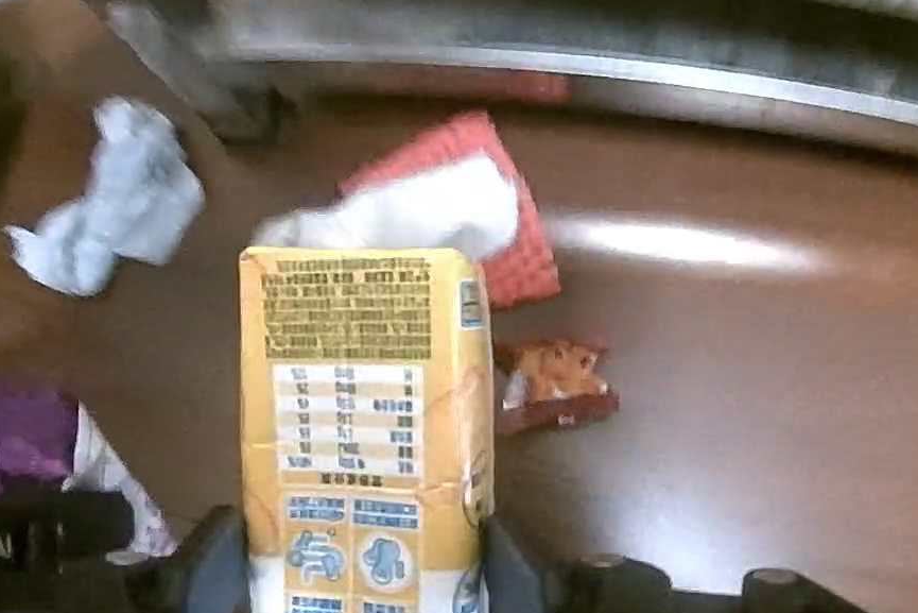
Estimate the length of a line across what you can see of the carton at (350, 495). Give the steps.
Real size ≈ 4.3 cm
Edge pixels: (242, 496), (494, 494)
Size in pixels = √((494 − 242)² + (496 − 494)²) = 252 px
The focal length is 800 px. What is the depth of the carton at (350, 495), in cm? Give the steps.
Distance from the camera = focal length × real size / size in pixels = 800 × 4.3 / 252 = 13.7 cm
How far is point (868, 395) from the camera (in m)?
0.34
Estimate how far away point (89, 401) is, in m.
0.45
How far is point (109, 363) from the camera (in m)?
0.45
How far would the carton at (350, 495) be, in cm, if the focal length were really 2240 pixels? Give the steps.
Distance from the camera = focal length × real size / size in pixels = 2240 × 4.3 / 252 = 38.2 cm
